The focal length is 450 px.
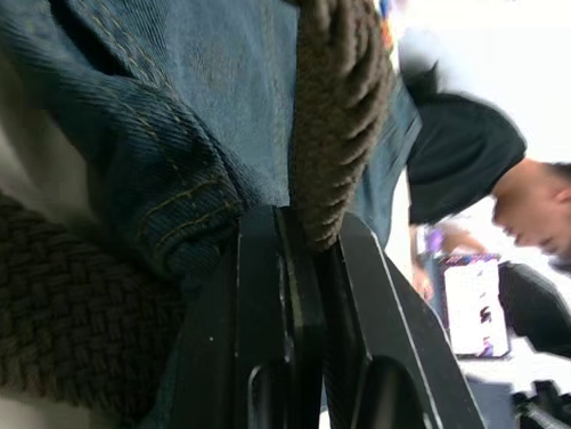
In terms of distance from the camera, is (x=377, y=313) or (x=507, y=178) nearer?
(x=377, y=313)

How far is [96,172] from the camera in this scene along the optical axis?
0.098 metres

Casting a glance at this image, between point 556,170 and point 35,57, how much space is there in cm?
107.7

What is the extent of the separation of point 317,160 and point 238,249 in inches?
0.81

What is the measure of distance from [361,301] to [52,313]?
5.4 centimetres

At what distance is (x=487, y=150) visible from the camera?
93.9 centimetres

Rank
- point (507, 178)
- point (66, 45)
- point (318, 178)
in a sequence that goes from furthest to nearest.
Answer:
point (507, 178), point (66, 45), point (318, 178)

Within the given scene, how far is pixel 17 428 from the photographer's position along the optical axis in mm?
75

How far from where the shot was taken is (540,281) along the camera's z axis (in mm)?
234

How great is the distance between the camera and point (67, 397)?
7.9 centimetres

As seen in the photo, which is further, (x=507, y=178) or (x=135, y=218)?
(x=507, y=178)

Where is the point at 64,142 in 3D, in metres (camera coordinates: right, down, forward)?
(-0.046, -0.015, 0.090)

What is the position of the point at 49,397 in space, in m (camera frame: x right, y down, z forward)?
(-0.041, 0.032, 0.076)

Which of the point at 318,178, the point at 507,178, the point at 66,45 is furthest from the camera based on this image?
the point at 507,178

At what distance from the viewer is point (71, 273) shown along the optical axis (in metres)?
0.080

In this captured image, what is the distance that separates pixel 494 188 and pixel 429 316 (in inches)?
39.59

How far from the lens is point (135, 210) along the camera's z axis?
9.1 cm

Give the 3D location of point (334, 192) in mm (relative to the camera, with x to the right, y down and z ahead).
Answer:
(7, -3, 63)

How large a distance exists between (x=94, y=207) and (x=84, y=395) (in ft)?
0.125

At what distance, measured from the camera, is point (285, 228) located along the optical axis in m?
0.078

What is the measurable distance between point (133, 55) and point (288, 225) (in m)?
0.059

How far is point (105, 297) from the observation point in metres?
0.084

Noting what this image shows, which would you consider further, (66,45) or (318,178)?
(66,45)
